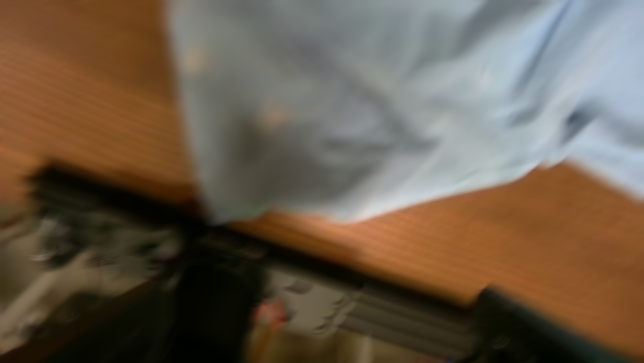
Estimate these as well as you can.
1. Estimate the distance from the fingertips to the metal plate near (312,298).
About 16.9 cm
